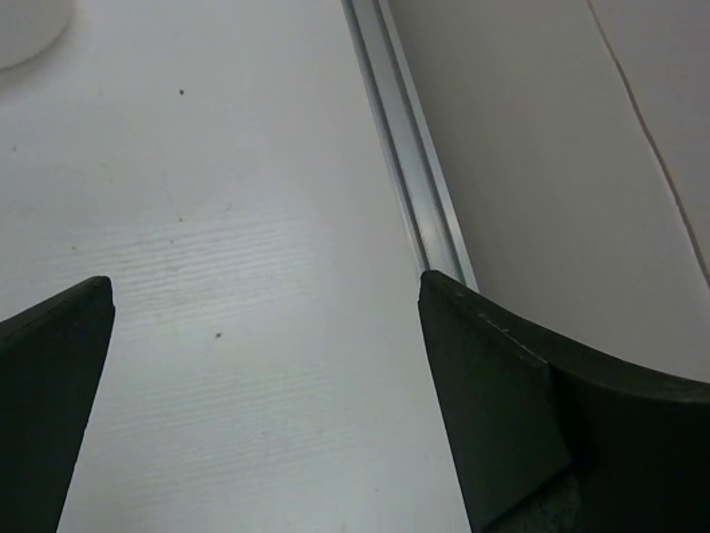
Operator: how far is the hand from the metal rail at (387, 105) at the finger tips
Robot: 0.370 metres.
